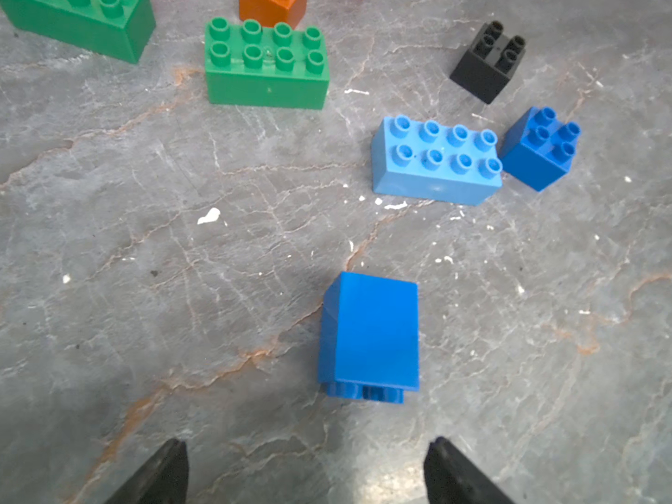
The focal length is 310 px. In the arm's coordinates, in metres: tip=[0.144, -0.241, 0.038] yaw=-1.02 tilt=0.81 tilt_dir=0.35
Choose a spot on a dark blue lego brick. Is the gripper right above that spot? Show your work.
Dark blue lego brick: pixel (370, 305)
Spot straight below the gripper: (286, 434)
Gap right in the picture ≈ 0.026 m
Gap up in the picture ≈ 0.045 m
Picture right, in the arm's axes = (cos(yaw), sin(yaw)) = (cos(-1.02), sin(-1.02)) = (0.523, -0.852)
Picture up, in the arm's axes = (-sin(yaw), cos(yaw)) = (0.852, 0.523)
Move = gap right × picture right + gap up × picture up = 0.026 × (0.523, -0.852) + 0.045 × (0.852, 0.523) = (0.052, 0.001) m
New position = tip + move = (0.144, -0.241) + (0.052, 0.001) = (0.196, -0.240) m
Distance to move = √(0.052² + 0.001²) = 0.052 m
Lined up (within 0.02 m)? 0.052 ≥ 0.02, so no
